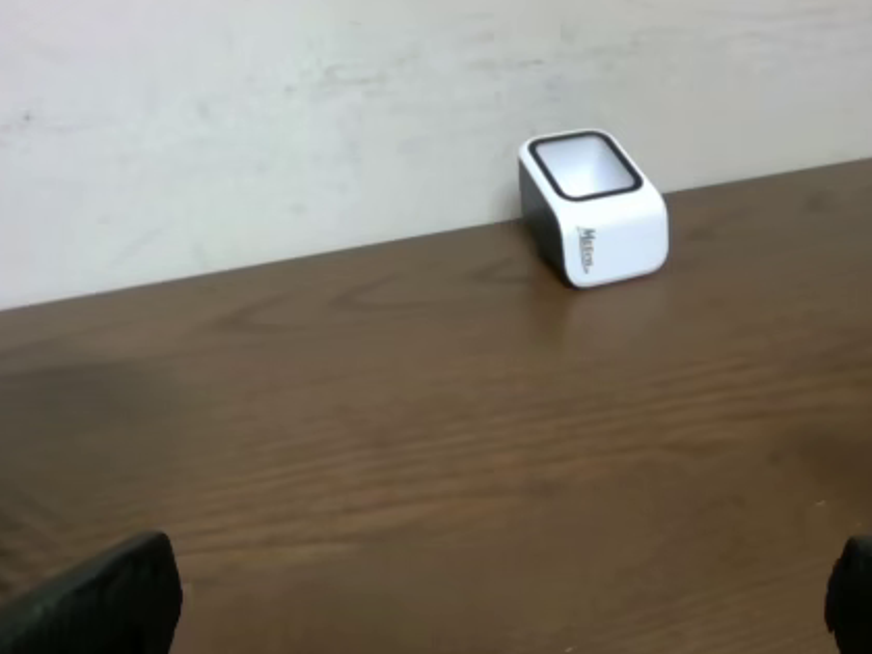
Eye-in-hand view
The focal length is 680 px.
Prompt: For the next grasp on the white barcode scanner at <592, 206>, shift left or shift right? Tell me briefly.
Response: The lateral correction needed for the white barcode scanner at <592, 206> is to the right.

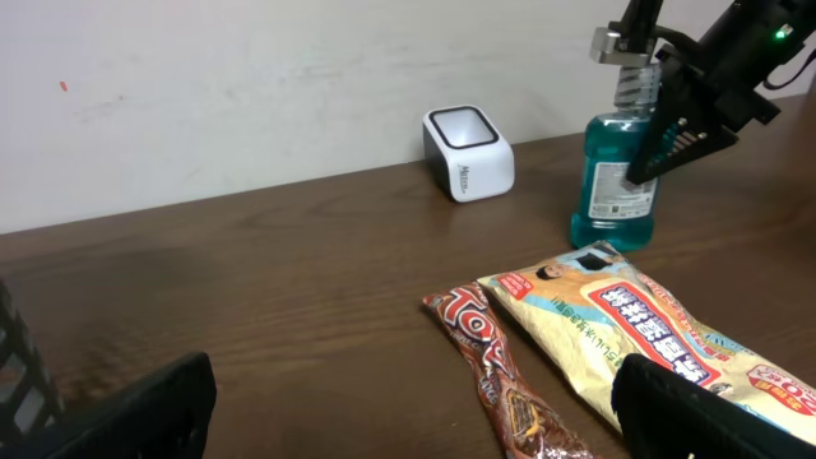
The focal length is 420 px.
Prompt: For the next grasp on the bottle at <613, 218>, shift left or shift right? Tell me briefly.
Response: The lateral correction needed for the bottle at <613, 218> is to the right.

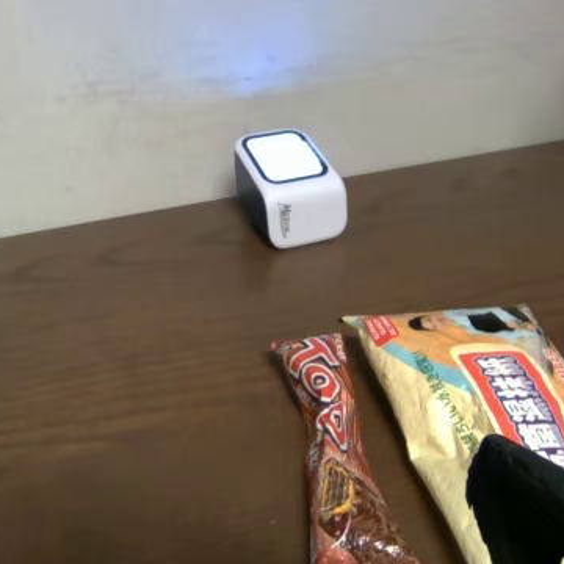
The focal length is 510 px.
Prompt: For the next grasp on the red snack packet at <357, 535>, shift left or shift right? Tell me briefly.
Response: The lateral correction needed for the red snack packet at <357, 535> is to the right.

